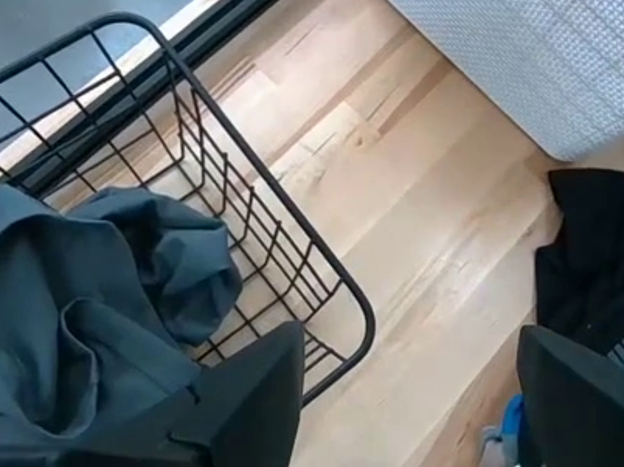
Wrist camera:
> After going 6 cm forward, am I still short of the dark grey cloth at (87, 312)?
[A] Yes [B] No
[A] Yes
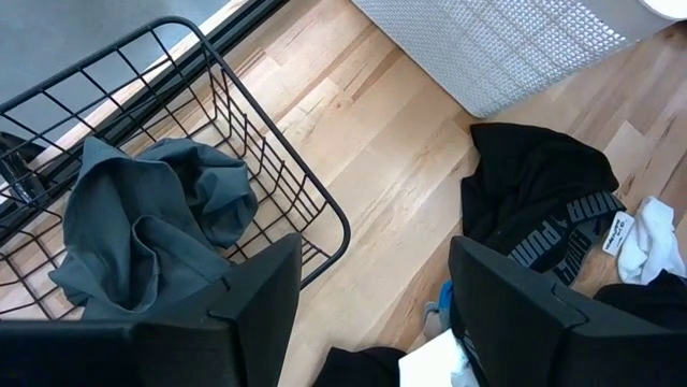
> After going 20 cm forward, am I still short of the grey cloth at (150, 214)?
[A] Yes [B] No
[B] No
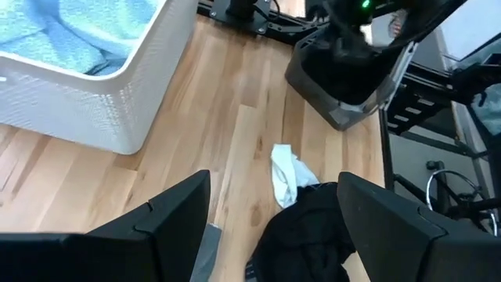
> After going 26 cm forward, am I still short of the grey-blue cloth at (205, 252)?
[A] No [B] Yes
[A] No
